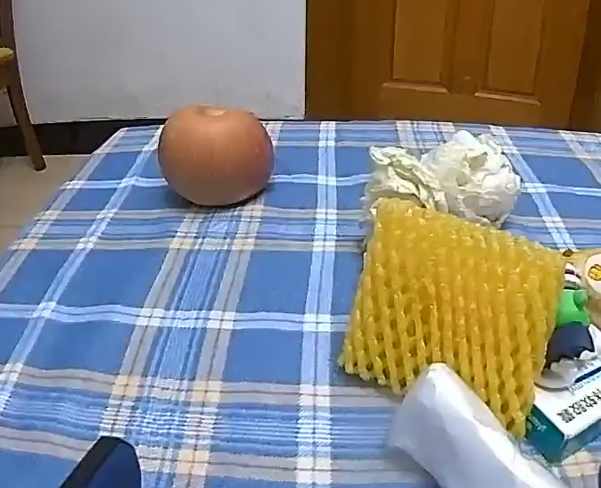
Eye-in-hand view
Range to the surface at (24, 112)? Roughly is fine. Tell me briefly.
Roughly 167 centimeters from the viewpoint.
So how much further back is the surface at (445, 201) than the surface at (475, 320), then? Roughly is fine. Tell me briefly.
Close to 8 centimeters.
Say the depth of the surface at (127, 292). Roughly is fine. Tell me briefly.
Depth: 29 centimeters.
Say which is nearer to the lens: the surface at (124, 11) or the surface at (304, 417). Tell me briefly.
The surface at (304, 417) is in front.
From this vantage point, how far off is the surface at (591, 270)? Roughly is fine. Tell me briefly.
About 22 centimeters.
Measure the straight-line distance from the surface at (445, 201) to the surface at (475, 320). Roughly is fine. Tell me briefly.
Estimated: 9 centimeters.
